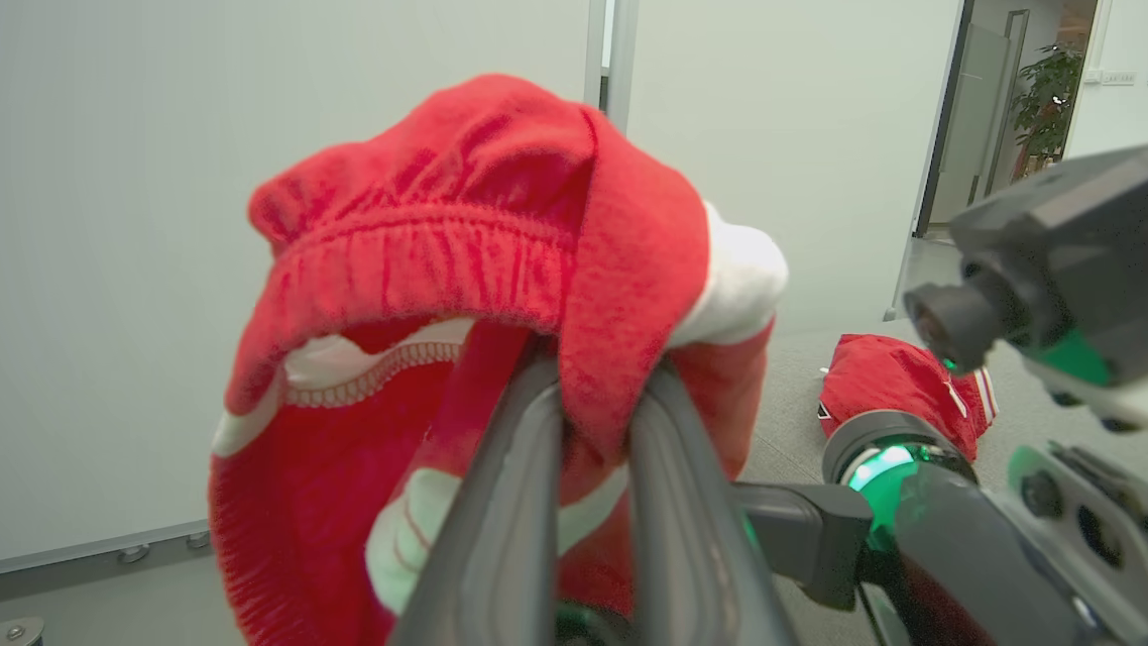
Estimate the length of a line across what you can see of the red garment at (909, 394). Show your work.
Real size: about 16.1 cm
Endpoints: (823, 381), (994, 408)
Apparent size = sqrt((994 - 823)^2 + (408 - 381)^2) = 173 px
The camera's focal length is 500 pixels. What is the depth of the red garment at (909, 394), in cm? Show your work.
Distance = focal length * real size / apparent size = 500 * 16.1 / 173 = 46.5 cm
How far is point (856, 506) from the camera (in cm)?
12.6
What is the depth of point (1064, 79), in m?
3.751
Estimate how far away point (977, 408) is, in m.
0.470
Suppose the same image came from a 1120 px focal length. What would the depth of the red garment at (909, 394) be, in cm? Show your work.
Distance = focal length * real size / apparent size = 1120 * 16.1 / 173 = 104.2 cm
